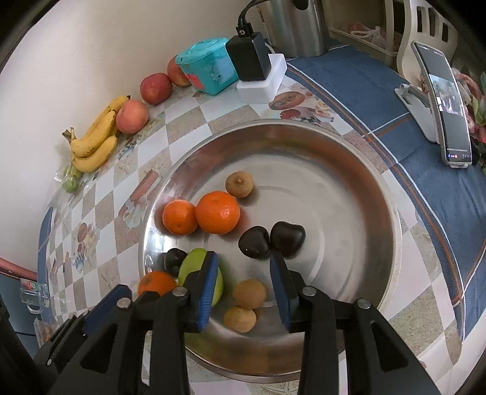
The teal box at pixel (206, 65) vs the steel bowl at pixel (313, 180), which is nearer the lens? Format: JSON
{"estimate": "steel bowl"}
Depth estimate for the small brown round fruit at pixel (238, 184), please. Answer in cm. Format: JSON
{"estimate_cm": 17.0}
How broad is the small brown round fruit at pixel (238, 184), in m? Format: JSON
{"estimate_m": 0.026}
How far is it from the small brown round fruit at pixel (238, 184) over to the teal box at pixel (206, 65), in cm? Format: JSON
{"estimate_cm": 20.8}
